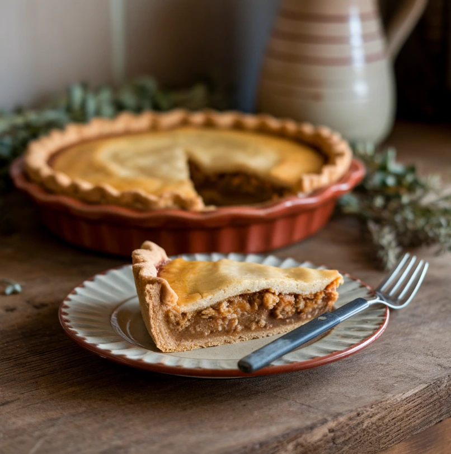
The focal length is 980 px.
<question>Give me the depth of the white ceramic plate seen at (135, 347).</question>
<answer>56.0 centimetres</answer>
<question>Is the whole pie in dish seen at (186, 160) the larger one, or is the white ceramic plate seen at (135, 347)?</question>
<answer>the whole pie in dish</answer>
<question>how long the terracotta pie dish seen at (187, 203) in real life</question>
<answer>26.1 centimetres</answer>
<question>Guess how far the terracotta pie dish seen at (187, 203) is from the lens.</question>
<answer>69.0 centimetres</answer>
<question>Give an estimate of the overall length of the pie slice on plate seen at (224, 298).</question>
<answer>11.7 centimetres</answer>
<question>Say which is more distant from the camera: the pie slice on plate seen at (224, 298) or the whole pie in dish seen at (186, 160).</question>
<answer>the whole pie in dish</answer>
